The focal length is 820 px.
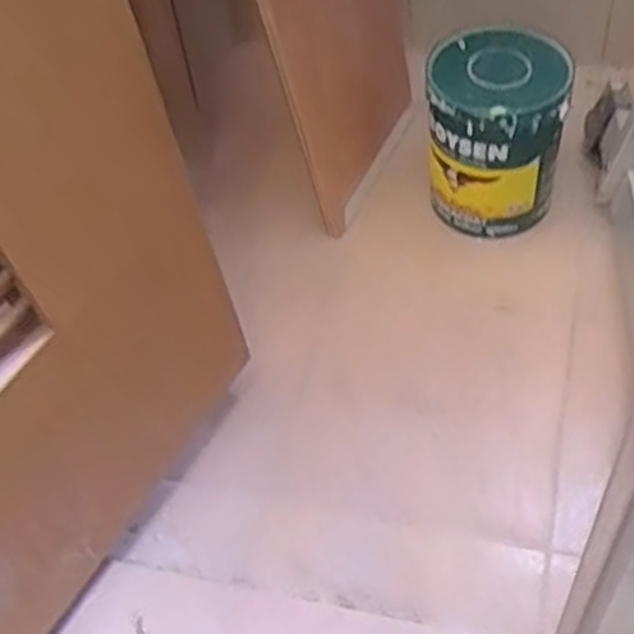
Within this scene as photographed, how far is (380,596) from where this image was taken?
31.30 inches

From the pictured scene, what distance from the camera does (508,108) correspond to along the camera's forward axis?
0.892 meters

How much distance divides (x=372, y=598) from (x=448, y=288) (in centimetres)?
39.9

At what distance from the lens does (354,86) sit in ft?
3.470

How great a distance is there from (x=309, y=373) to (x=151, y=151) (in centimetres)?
41.5

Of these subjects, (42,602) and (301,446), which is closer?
(42,602)

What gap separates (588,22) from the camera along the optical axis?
1173 mm

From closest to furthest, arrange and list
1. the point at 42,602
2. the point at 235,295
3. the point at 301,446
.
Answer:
the point at 42,602
the point at 301,446
the point at 235,295

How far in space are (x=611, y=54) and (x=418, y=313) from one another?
52.5cm

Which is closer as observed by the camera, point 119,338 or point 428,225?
point 119,338

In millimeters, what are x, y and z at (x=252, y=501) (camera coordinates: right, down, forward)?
(-69, 200, 886)

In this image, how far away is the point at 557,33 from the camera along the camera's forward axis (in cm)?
118.9

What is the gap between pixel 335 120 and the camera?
1041 mm

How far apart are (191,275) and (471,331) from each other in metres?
0.361

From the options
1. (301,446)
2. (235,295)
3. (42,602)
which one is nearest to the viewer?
(42,602)

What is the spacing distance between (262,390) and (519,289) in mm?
342

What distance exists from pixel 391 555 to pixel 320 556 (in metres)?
0.073

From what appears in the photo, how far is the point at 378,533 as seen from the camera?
2.733 feet

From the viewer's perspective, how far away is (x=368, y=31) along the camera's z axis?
1.038 m

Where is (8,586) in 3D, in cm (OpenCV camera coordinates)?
(-26.5, 23.2, 71.6)

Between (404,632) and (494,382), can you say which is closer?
(404,632)

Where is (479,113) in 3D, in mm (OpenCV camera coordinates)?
(180, -225, 899)

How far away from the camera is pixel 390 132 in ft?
3.828
